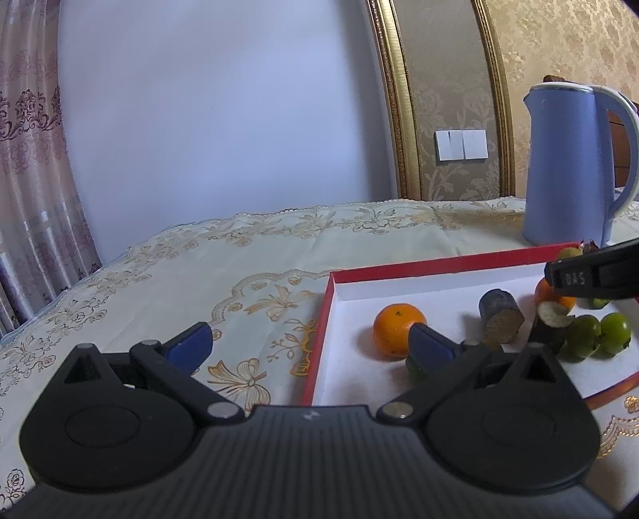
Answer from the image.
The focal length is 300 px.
Question: distance from camera to the orange seen at (395,326)?
Answer: 8.2 inches

Question: Distance of the red-rimmed box seen at (319,338) from the lens?
Answer: 8.6 inches

Question: What's the distance from my viewpoint to point (90,148)?
Answer: 35.4 inches

Question: Which one is less deep in the scene, point (147,150) or the cloth-covered desk seen at (179,280)?
Answer: the cloth-covered desk seen at (179,280)

